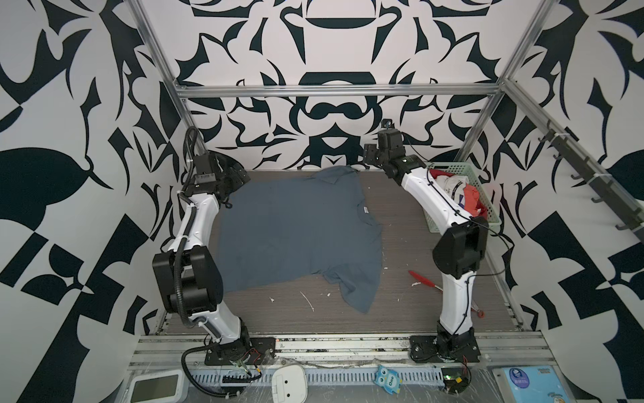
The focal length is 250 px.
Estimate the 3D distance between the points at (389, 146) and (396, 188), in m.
0.51
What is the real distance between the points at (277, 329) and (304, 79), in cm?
86.6
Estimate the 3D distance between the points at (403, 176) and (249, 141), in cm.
76.2
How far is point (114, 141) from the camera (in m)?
0.68
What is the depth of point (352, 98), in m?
1.00
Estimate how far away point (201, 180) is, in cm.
68.0
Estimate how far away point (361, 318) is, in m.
0.82
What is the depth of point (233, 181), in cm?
80.7
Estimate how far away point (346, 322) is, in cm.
80.6
